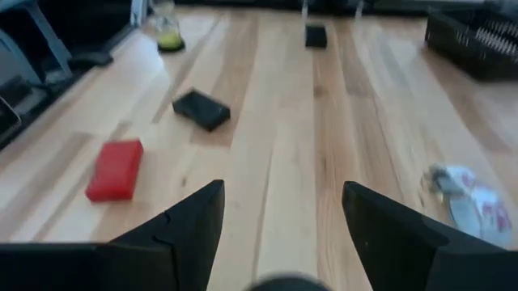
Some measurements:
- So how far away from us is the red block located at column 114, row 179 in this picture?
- Approximately 0.23 meters
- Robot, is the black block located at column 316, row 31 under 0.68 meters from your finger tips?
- Yes
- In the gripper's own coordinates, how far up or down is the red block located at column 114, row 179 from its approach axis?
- Down 0.05 meters
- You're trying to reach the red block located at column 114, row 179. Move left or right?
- Left
